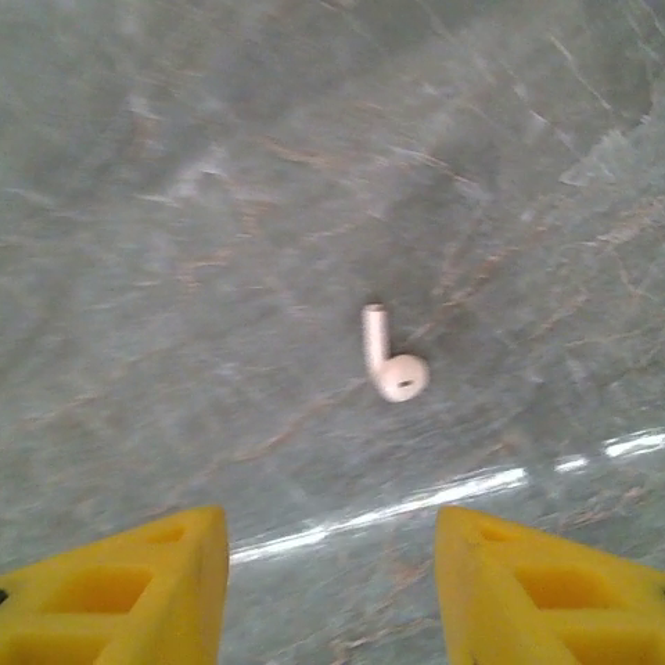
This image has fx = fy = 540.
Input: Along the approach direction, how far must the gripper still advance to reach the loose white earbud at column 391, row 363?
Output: 8.9 centimetres
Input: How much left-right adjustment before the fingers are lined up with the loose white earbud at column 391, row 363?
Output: right 2.0 centimetres
